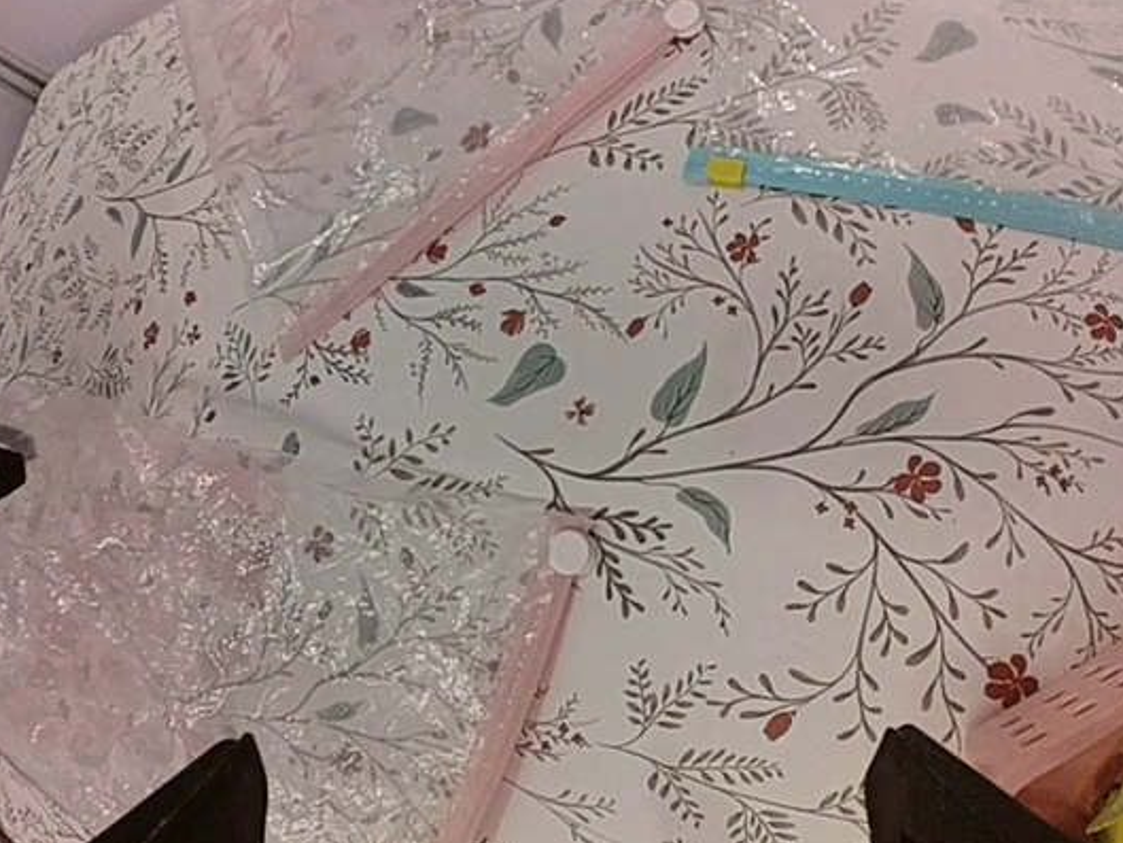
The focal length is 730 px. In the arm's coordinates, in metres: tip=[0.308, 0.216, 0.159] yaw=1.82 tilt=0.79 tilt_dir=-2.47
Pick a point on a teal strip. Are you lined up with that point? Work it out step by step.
Teal strip: pixel (1032, 213)
Going straight down, the gripper lands at: (737, 676)
Gap right in the picture ≈ 0.128 m
Gap up in the picture ≈ 0.151 m
Picture right, in the arm's axes = (cos(yaw), sin(yaw)) = (cos(1.82), sin(1.82)) = (-0.247, 0.969)
Picture up, in the arm's axes = (-sin(yaw), cos(yaw)) = (-0.969, -0.247)
Move = gap right × picture right + gap up × picture up = 0.128 × (-0.247, 0.969) + 0.151 × (-0.969, -0.247) = (-0.178, 0.087) m
Target = tip + move = (0.308, 0.216) + (-0.178, 0.087) = (0.130, 0.303) m
Length of the move = √((-0.178)² + 0.087²) = 0.198 m
Lined up (within 0.02 m)? 0.198 ≥ 0.02, so no
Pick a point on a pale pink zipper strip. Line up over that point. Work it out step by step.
Pale pink zipper strip: pixel (631, 64)
Going straight down, the gripper lands at: (737, 676)
Gap right in the picture ≈ -0.019 m
Gap up in the picture ≈ 0.246 m
Picture right, in the arm's axes = (cos(yaw), sin(yaw)) = (cos(1.82), sin(1.82)) = (-0.247, 0.969)
Picture up, in the arm's axes = (-sin(yaw), cos(yaw)) = (-0.969, -0.247)
Move = gap right × picture right + gap up × picture up = -0.019 × (-0.247, 0.969) + 0.246 × (-0.969, -0.247) = (-0.234, -0.079) m
Target = tip + move = (0.308, 0.216) + (-0.234, -0.079) = (0.074, 0.137) m
Length of the move = √((-0.234)² + (-0.079)²) = 0.247 m
Lined up to begin with (within 0.02 m)? 0.247 ≥ 0.02, so no
